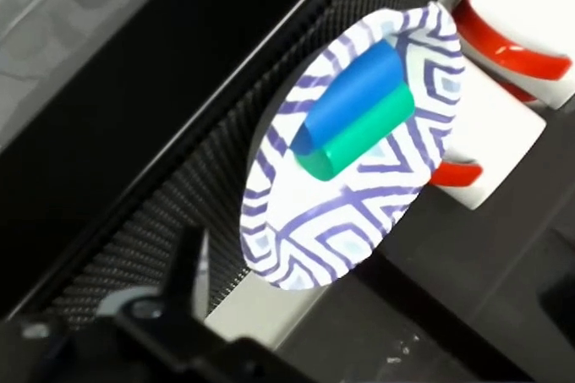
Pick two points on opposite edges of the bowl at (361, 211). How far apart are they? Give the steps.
True size ≈ 14.4 cm
Edge pixels: (256, 274), (449, 13)
Apparent size = √((449 - 256)² + (274 - 13)²) = 325 px
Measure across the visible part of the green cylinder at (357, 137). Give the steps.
True size ≈ 6.3 cm
Edge pixels: (308, 171), (413, 100)
Apparent size = √((413 - 308)² + (171 - 100)²) = 127 px
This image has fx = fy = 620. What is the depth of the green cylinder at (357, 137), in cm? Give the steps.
Distance = focal length × true size / apparent size = 620 × 6.3 / 127 = 30.8 cm
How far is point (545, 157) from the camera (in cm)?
54.1
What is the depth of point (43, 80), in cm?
61.0
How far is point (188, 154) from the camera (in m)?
0.237
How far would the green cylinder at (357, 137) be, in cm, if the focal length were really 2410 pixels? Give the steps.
Distance = focal length × true size / apparent size = 2410 × 6.3 / 127 = 119.6 cm
